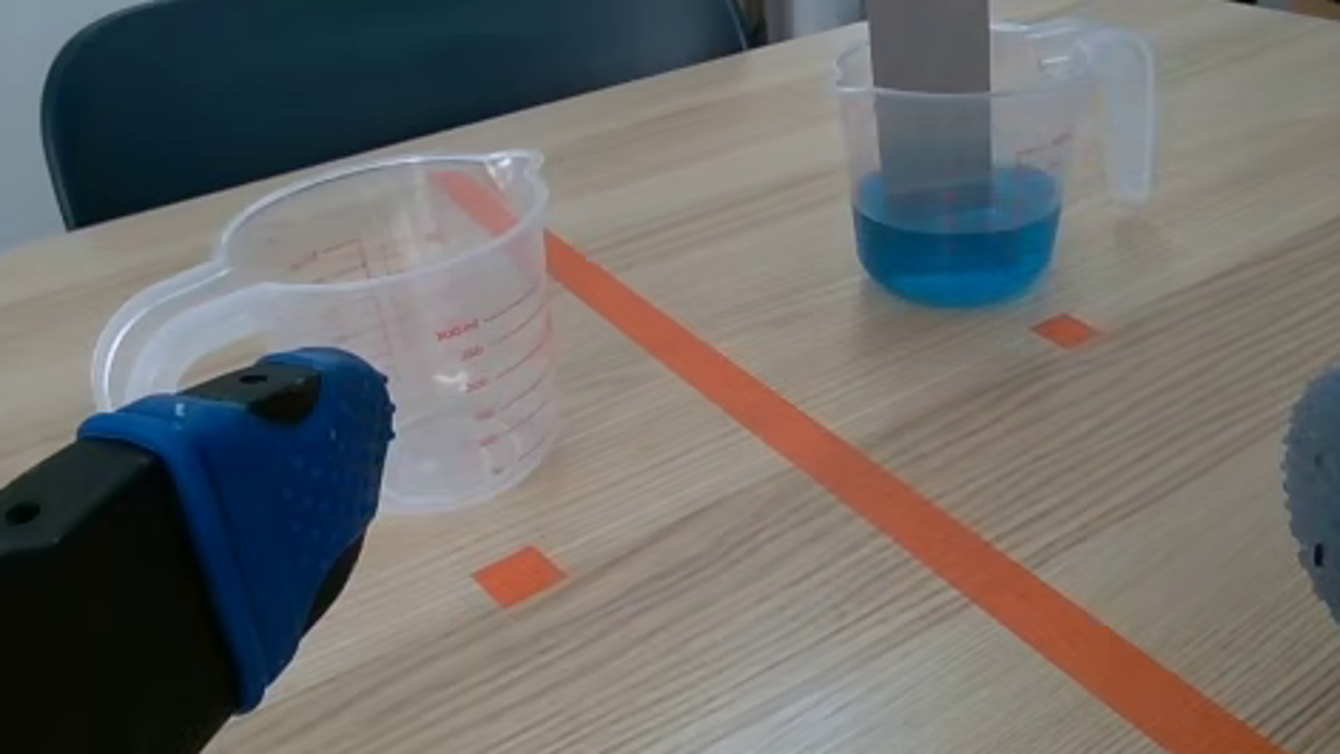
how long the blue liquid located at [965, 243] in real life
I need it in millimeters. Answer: 75 mm.
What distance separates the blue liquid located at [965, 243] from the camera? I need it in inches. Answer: 16.1 in.
